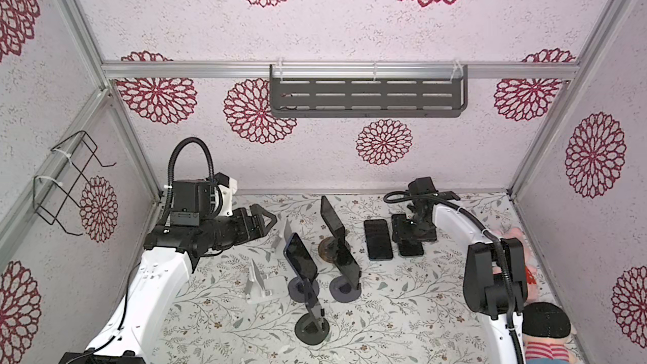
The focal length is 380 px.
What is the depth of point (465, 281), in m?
0.708
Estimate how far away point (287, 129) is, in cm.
110.9
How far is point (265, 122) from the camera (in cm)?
109.1
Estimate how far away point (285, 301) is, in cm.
98.7
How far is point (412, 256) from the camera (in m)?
1.070
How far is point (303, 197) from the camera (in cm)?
123.1
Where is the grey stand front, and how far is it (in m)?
(310, 329), 0.914 m
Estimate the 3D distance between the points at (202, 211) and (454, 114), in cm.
67.0
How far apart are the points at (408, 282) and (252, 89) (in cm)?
66.5
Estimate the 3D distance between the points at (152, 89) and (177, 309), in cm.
57.8
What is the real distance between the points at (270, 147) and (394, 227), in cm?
44.7
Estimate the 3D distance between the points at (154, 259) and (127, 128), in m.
0.675
